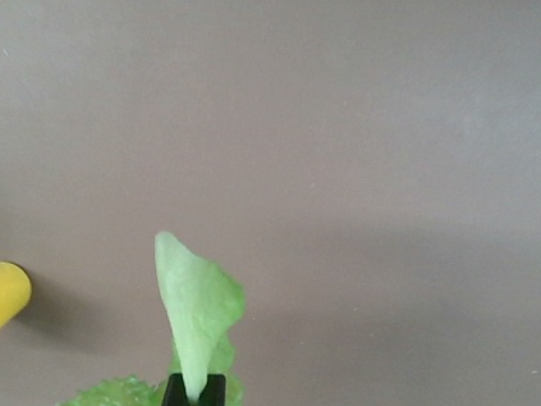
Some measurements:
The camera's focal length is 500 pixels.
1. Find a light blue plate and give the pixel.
light blue plate not found
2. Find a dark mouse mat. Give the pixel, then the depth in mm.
not in view
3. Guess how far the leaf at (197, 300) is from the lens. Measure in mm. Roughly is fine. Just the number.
161
